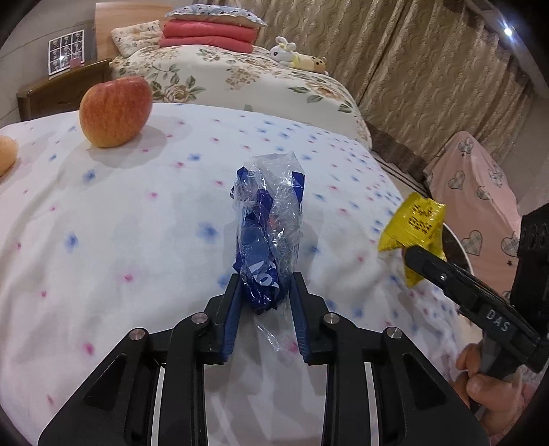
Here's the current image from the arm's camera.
<question>Depth estimate for the surface at (252, 123), please.</question>
<answer>Around 28.8 cm.</answer>
<question>Depth estimate for the surface at (337, 78), please.</question>
<answer>Around 145.3 cm.</answer>
<question>Depth estimate for the surface at (398, 97), please.</question>
<answer>Around 135.7 cm.</answer>
<question>Depth estimate for the surface at (113, 228), please.</question>
<answer>Around 12.9 cm.</answer>
<question>Depth estimate for the surface at (281, 56), please.</question>
<answer>Around 91.0 cm.</answer>
<question>Depth estimate for the surface at (345, 320), please.</question>
<answer>Around 7.5 cm.</answer>
<question>What distance is the surface at (116, 289) from the camera at?</question>
<answer>I'd estimate 10.4 cm.</answer>
<question>In the actual world, the surface at (116, 289) is how far from the surface at (113, 228)?</question>
<answer>I get 4.9 cm.</answer>
